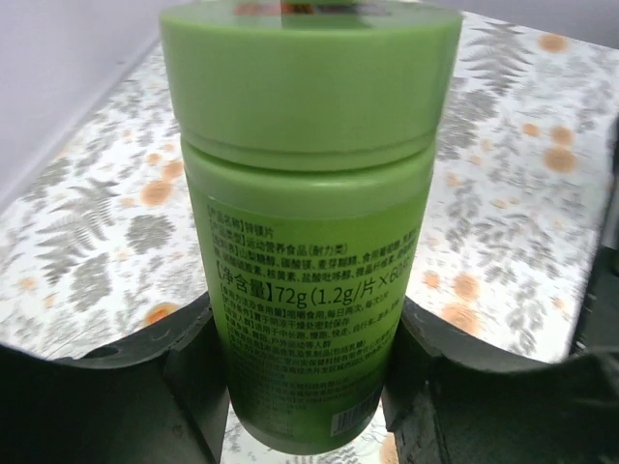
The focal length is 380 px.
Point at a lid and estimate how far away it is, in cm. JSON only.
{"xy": [293, 86], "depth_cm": 4.9}
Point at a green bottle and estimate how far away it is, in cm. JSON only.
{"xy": [308, 103], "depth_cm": 5.0}
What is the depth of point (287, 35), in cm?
4.5
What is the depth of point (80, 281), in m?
0.463
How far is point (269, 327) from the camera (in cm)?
7.7
